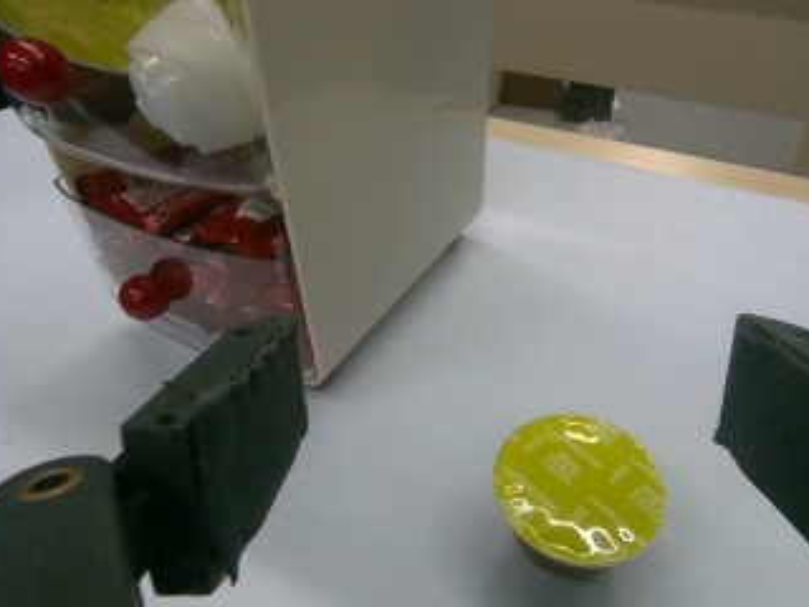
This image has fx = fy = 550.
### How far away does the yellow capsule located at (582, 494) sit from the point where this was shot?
About 16.7 centimetres.

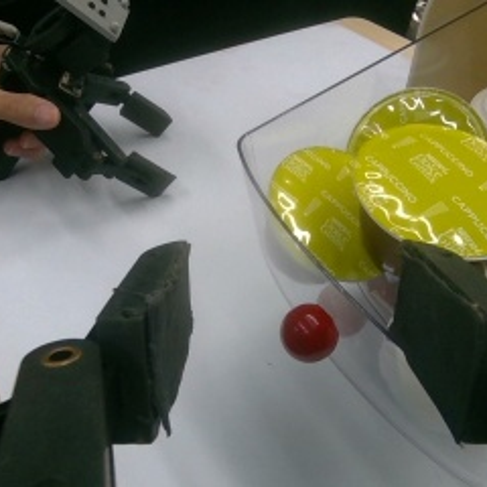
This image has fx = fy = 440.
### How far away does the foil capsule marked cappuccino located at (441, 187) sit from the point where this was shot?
About 12.8 centimetres.

